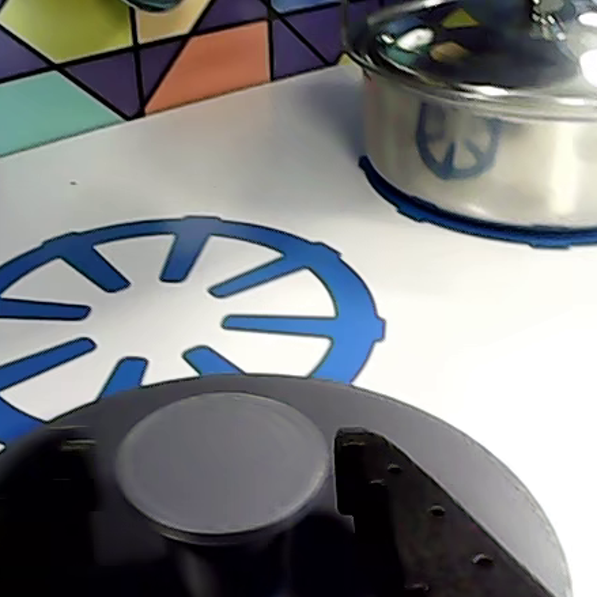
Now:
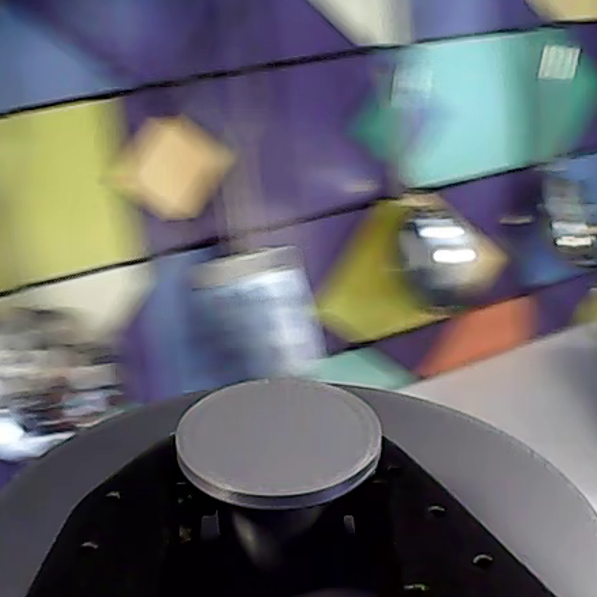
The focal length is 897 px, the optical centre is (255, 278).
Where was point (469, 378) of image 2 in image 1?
[190, 116]
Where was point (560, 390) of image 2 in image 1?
[294, 122]
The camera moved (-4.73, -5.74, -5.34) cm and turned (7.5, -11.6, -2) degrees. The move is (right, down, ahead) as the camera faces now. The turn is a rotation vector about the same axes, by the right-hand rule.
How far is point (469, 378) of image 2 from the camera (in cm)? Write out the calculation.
Same point in image 1: (190, 116)
Lens distortion: small
Without the rotation = (190, 116) rotated by (-7.5, 11.6, 2) degrees = (376, 236)
Disparity in y = 236 - 378 = -142 px
Pixels from centre = 236 - 278 = -42 px
Depth = (focal length * move down - pixels from centre * move ahead) / disparity = (897 * (-5.74) - (-42) * (-5.34)) / (-142) = (-5148.78 - 224.28) / (-142) = -5373.06 / (-142) = 37.8 cm
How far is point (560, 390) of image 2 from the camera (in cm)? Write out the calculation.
Same point in image 1: (294, 122)
Lens distortion: too large to triangulate
Depth ≈ 35.2 cm
